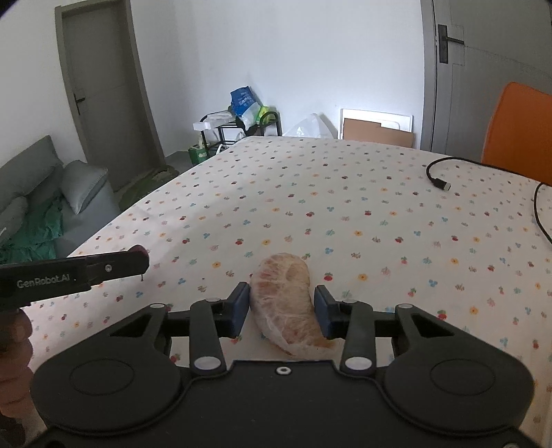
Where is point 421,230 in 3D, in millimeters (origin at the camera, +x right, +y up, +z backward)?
(125, -3, -213)

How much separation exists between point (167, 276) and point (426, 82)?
5.061 feet

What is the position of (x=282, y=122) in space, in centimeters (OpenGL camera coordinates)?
(-1.6, 77.3, -178.2)

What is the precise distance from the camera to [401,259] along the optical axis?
19.0 cm

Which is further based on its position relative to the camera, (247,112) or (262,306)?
(247,112)

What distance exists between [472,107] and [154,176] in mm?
2671

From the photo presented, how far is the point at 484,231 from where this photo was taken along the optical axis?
0.650 ft

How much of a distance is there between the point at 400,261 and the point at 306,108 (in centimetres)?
166.6

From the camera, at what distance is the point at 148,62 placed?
1821 mm

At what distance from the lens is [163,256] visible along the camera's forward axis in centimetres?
22.8

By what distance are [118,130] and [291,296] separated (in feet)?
8.63

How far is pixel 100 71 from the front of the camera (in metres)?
1.60

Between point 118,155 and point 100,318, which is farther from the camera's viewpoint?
point 118,155

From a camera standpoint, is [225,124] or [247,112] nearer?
[247,112]

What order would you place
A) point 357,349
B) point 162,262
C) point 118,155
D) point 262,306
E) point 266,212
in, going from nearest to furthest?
point 357,349 → point 262,306 → point 162,262 → point 266,212 → point 118,155

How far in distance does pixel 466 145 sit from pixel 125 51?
289.5cm

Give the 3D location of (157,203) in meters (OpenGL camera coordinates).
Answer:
(-0.170, 0.033, -0.315)

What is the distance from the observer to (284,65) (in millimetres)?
1498

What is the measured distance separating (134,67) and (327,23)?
1.85 meters

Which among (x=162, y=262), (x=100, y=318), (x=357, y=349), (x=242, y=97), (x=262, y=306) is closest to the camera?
(x=357, y=349)

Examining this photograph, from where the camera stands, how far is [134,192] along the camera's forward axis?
83.08 inches

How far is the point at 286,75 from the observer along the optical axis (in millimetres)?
1537

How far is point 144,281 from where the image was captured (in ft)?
0.67
